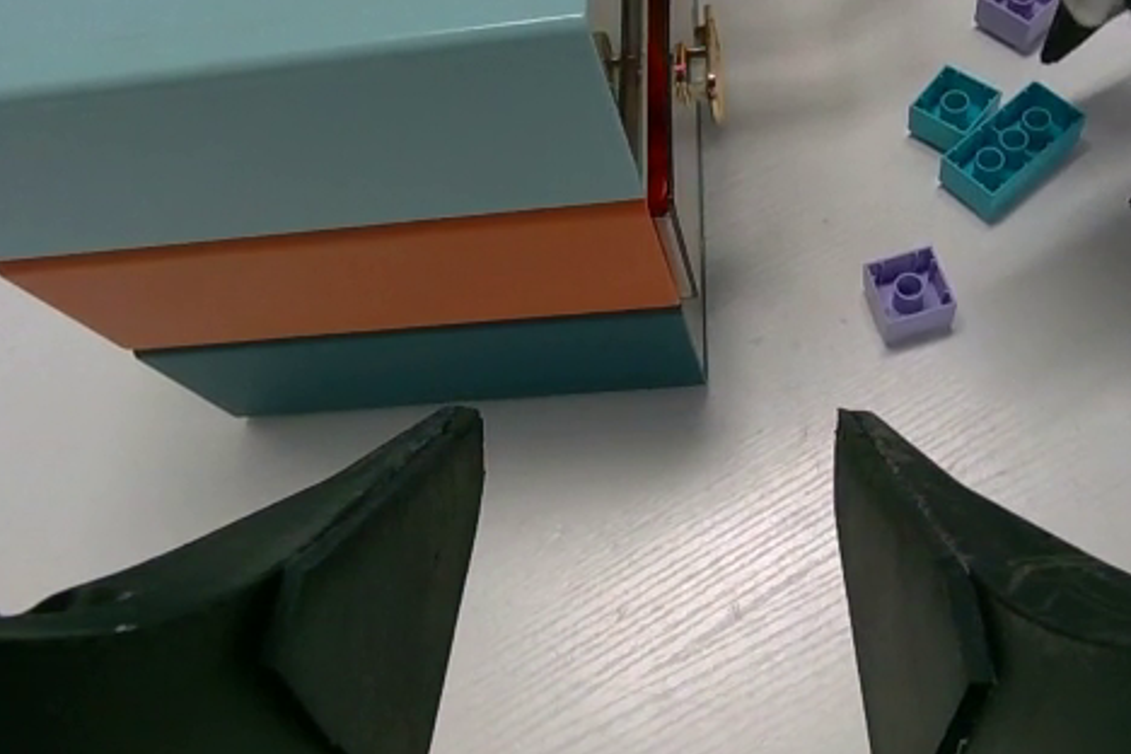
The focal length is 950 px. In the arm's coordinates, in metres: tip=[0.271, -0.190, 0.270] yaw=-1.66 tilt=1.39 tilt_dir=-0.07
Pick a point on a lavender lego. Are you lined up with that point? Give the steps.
Lavender lego: at (907, 288)
Spot straight below the gripper: (754, 681)
Offset right in the image ≈ 0.075 m
Offset up in the image ≈ 0.161 m
Image right, in the arm's axes = (cos(yaw), sin(yaw)) = (cos(-1.66), sin(-1.66)) = (-0.089, -0.996)
Image up, in the arm's axes = (-sin(yaw), cos(yaw)) = (0.996, -0.089)
Move = offset right * image right + offset up * image up = 0.075 * (-0.089, -0.996) + 0.161 * (0.996, -0.089) = (0.154, -0.089) m
New position = tip + move = (0.271, -0.190) + (0.154, -0.089) = (0.425, -0.279) m
Distance to move = sqrt(0.154^2 + (-0.089)^2) = 0.178 m
Lined up (within 0.02 m)? 0.178 >= 0.02, so no
